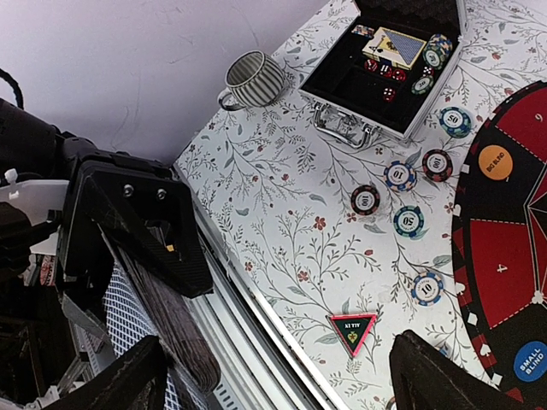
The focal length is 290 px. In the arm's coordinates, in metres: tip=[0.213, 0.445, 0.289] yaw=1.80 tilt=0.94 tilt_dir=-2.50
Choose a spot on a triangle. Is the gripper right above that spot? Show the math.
Triangle: at (352, 328)
Where the gripper would land: (389, 320)
Offset right in the image ≈ -0.047 m
Offset up in the image ≈ -0.005 m
Image right, in the arm's axes = (cos(yaw), sin(yaw)) = (cos(1.80), sin(1.80)) = (-0.227, 0.974)
Image up, in the arm's axes = (-sin(yaw), cos(yaw)) = (-0.974, -0.227)
Move = offset right × image right + offset up × image up = -0.047 × (-0.227, 0.974) + (-0.005) × (-0.974, -0.227) = (0.016, -0.045) m
New position = tip + move = (0.213, 0.445) + (0.016, -0.045) = (0.229, 0.400) m
Length of the move = √(0.016² + (-0.045)²) = 0.048 m
Lined up (within 0.02 m)? 0.048 ≥ 0.02, so no
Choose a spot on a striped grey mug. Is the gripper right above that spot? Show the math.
Striped grey mug: at (255, 77)
Where the gripper would land: (389, 320)
Offset right in the image ≈ -0.138 m
Offset up in the image ≈ 0.383 m
Image right, in the arm's axes = (cos(yaw), sin(yaw)) = (cos(1.80), sin(1.80)) = (-0.227, 0.974)
Image up, in the arm's axes = (-sin(yaw), cos(yaw)) = (-0.974, -0.227)
Move = offset right × image right + offset up × image up = -0.138 × (-0.227, 0.974) + 0.383 × (-0.974, -0.227) = (-0.342, -0.221) m
New position = tip + move = (0.213, 0.445) + (-0.342, -0.221) = (-0.129, 0.224) m
Length of the move = √((-0.342)² + (-0.221)²) = 0.407 m
Lined up (within 0.02 m)? 0.407 ≥ 0.02, so no
